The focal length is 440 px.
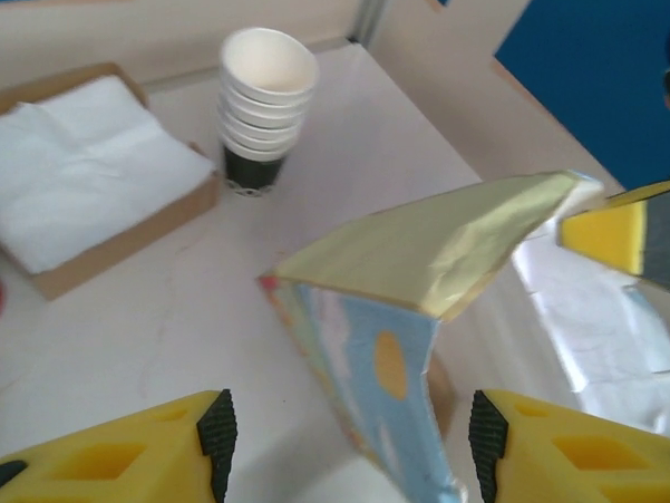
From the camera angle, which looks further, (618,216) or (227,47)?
(227,47)

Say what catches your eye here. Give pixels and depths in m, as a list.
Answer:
- napkin box [87,171]: 0.465 m

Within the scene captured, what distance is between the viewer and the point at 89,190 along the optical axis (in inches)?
17.95

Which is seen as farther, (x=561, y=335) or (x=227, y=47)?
(x=227, y=47)

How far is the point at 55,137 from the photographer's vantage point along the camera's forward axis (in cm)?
47.0

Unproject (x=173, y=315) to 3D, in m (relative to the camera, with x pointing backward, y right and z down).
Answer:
(-0.462, -0.169, 0.067)

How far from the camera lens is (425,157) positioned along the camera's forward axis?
0.678m

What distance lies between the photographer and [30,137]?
45.9 cm

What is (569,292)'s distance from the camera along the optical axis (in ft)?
0.772

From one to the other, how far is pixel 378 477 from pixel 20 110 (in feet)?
1.773

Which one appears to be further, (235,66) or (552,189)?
(235,66)

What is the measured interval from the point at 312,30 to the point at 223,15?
18.4cm

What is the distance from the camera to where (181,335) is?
0.455 metres

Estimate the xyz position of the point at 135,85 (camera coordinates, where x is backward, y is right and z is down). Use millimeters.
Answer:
(-528, -240, -200)

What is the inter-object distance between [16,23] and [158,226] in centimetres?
25.4

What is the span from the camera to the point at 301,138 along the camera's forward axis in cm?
62.8

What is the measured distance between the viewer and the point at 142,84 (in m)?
0.607

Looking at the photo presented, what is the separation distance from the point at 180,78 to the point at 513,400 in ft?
2.189
